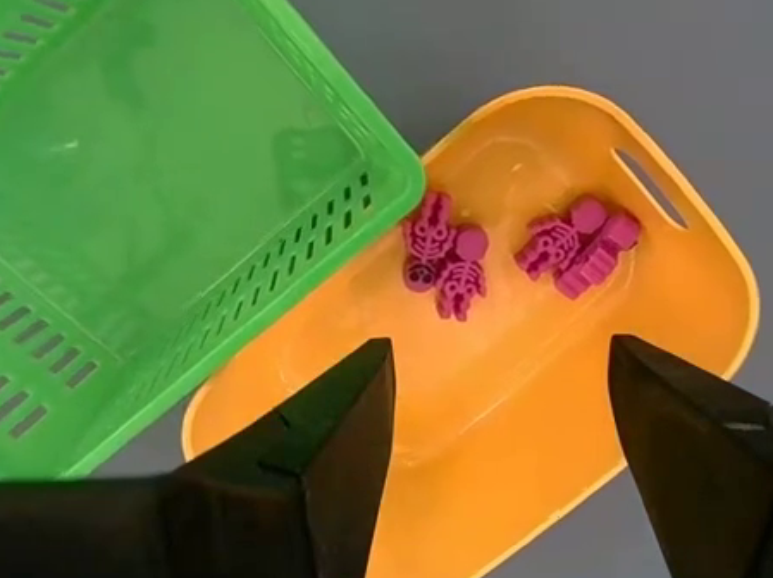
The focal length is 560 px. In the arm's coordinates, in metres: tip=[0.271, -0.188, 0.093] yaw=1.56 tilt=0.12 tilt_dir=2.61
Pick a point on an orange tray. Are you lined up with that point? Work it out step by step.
Orange tray: pixel (505, 449)
Spot straight below the gripper: (462, 264)
Error right in the picture ≈ 0.016 m
Error up in the picture ≈ -0.067 m
Picture right, in the arm's axes = (cos(yaw), sin(yaw)) = (cos(1.56), sin(1.56)) = (0.011, 1.000)
Picture up, in the arm's axes = (-sin(yaw), cos(yaw)) = (-1.000, 0.011)
Move = error right × picture right + error up × picture up = 0.016 × (0.011, 1.000) + (-0.067) × (-1.000, 0.011) = (0.067, 0.015) m
New position = tip + move = (0.271, -0.188) + (0.067, 0.015) = (0.338, -0.173) m
Length of the move = √(0.067² + 0.015²) = 0.069 m
Lined up (within 0.02 m)? 0.069 ≥ 0.02, so no
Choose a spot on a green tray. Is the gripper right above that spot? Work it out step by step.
Green tray: pixel (157, 166)
Spot straight below the gripper: (462, 264)
Error right in the picture ≈ -0.101 m
Error up in the picture ≈ 0.033 m
Picture right, in the arm's axes = (cos(yaw), sin(yaw)) = (cos(1.56), sin(1.56)) = (0.011, 1.000)
Picture up, in the arm's axes = (-sin(yaw), cos(yaw)) = (-1.000, 0.011)
Move = error right × picture right + error up × picture up = -0.101 × (0.011, 1.000) + 0.033 × (-1.000, 0.011) = (-0.034, -0.101) m
New position = tip + move = (0.271, -0.188) + (-0.034, -0.101) = (0.237, -0.289) m
Length of the move = √((-0.034)² + (-0.101)²) = 0.107 m
Lined up (within 0.02 m)? 0.107 ≥ 0.02, so no
